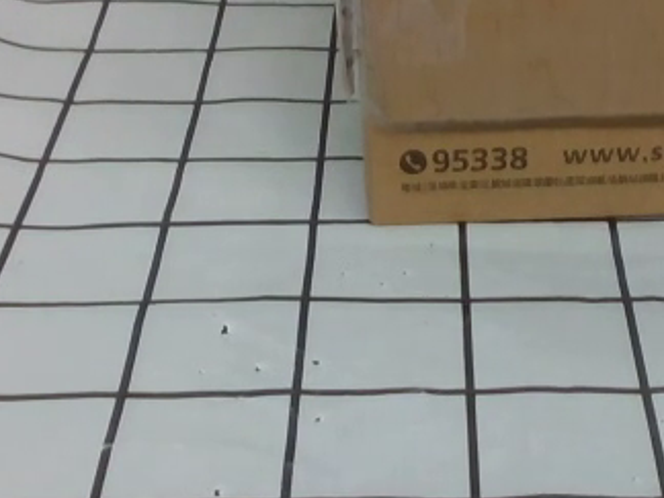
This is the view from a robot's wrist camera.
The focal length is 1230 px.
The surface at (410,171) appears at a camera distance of 39.1 centimetres.
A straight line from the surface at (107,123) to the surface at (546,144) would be 17.3 centimetres long.
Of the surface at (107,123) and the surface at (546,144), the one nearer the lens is the surface at (546,144).
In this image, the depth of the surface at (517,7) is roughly 35.1 centimetres.
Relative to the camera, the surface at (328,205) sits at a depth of 42.0 centimetres.
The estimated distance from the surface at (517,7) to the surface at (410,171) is 6.5 centimetres.
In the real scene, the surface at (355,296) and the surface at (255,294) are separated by 3.1 centimetres, point to point.
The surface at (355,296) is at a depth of 38.0 centimetres.
